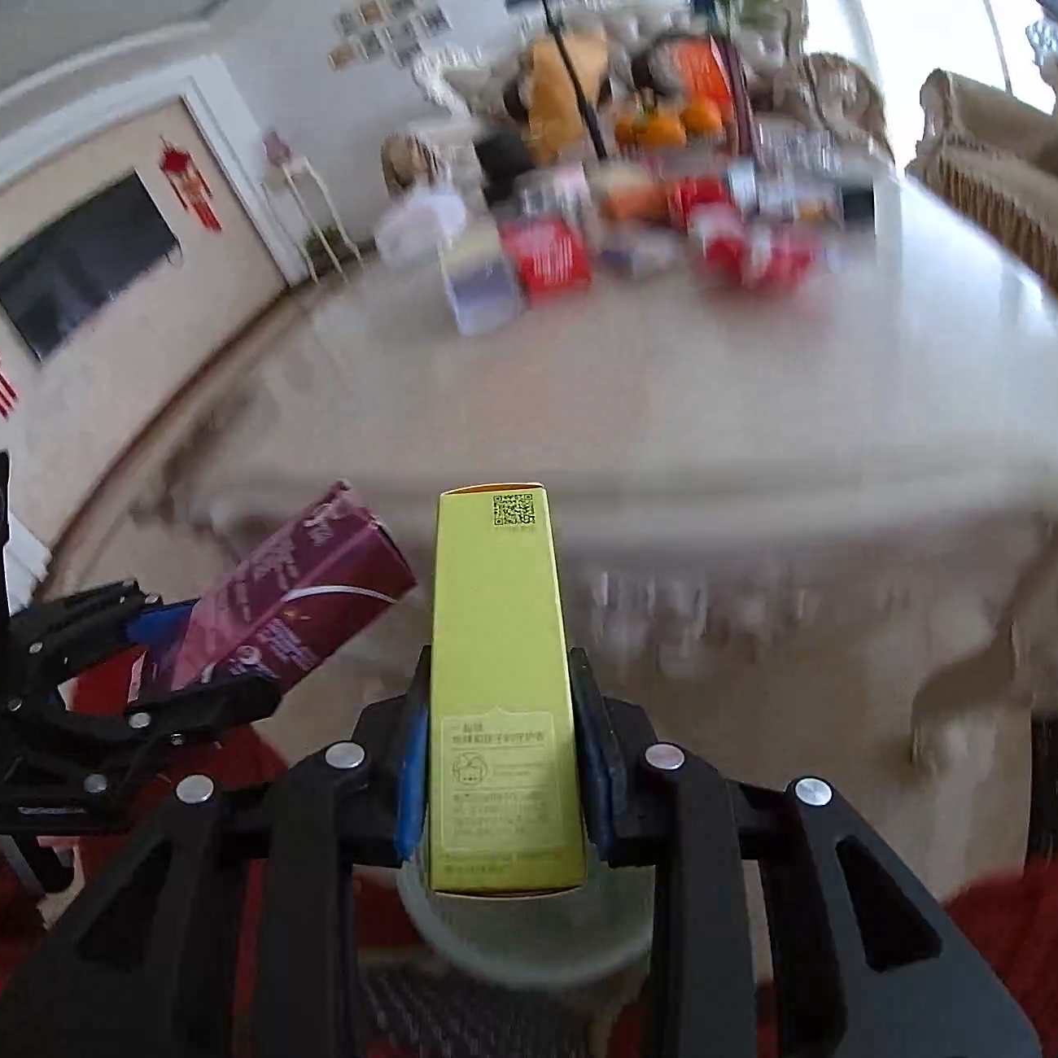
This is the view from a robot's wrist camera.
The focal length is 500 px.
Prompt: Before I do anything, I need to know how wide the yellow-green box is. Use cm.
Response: approx. 3 cm

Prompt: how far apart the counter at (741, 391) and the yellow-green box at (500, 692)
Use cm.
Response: approx. 17 cm

